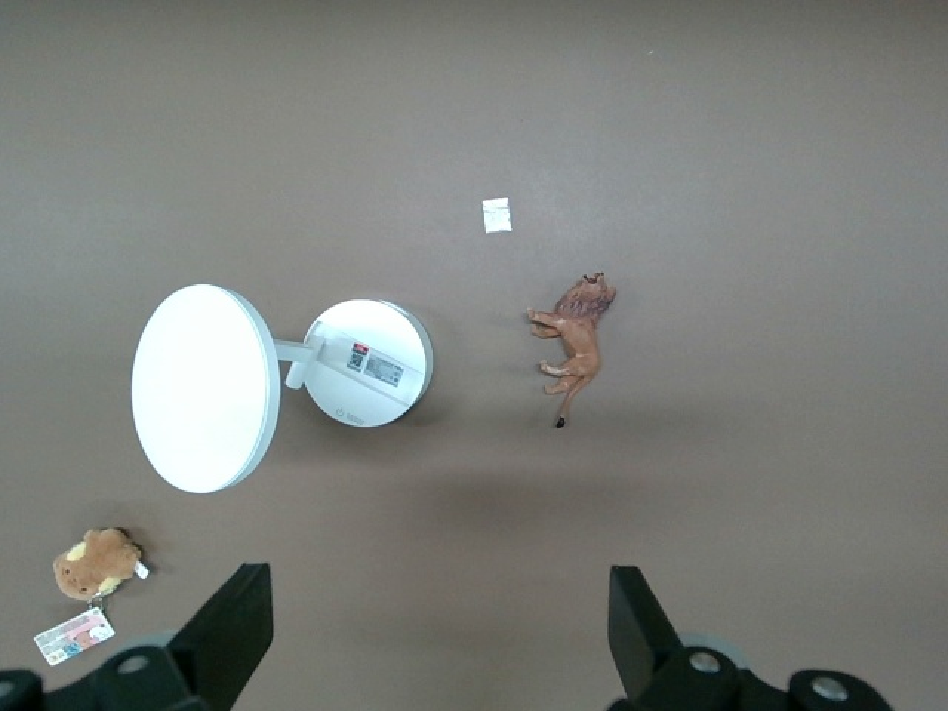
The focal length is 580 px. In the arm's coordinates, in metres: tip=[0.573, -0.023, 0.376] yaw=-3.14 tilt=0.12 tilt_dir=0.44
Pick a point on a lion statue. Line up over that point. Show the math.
Lion statue: pixel (581, 307)
Spot straight below the gripper: (511, 371)
Offset right in the image: about 0.064 m
Offset up in the image: about 0.060 m
Image right, in the arm's axes = (cos(yaw), sin(yaw)) = (cos(-3.14), sin(-3.14)) = (-1.000, -0.002)
Image up, in the arm's axes = (-sin(yaw), cos(yaw)) = (0.002, -1.000)
Move = offset right * image right + offset up * image up = 0.064 * (-1.000, -0.002) + 0.060 * (0.002, -1.000) = (-0.064, -0.060) m
Goal = tip + move = (0.573, -0.023) + (-0.064, -0.060) = (0.509, -0.083) m
Distance to move = sqrt((-0.064)^2 + (-0.060)^2) = 0.088 m
Lined up already (within 0.02 m)? 0.088 >= 0.02, so no
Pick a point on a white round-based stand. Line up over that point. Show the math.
White round-based stand: pixel (205, 371)
Spot straight below the gripper: (511, 371)
Offset right in the image: about -0.157 m
Offset up in the image: about 0.038 m
Image right, in the arm's axes = (cos(yaw), sin(yaw)) = (cos(-3.14), sin(-3.14)) = (-1.000, -0.002)
Image up, in the arm's axes = (-sin(yaw), cos(yaw)) = (0.002, -1.000)
Move = offset right * image right + offset up * image up = -0.157 * (-1.000, -0.002) + 0.038 * (0.002, -1.000) = (0.157, -0.038) m
Goal = tip + move = (0.573, -0.023) + (0.157, -0.038) = (0.730, -0.061) m
Distance to move = sqrt(0.157^2 + (-0.038)^2) = 0.162 m
Lined up already (within 0.02 m)? 0.162 >= 0.02, so no
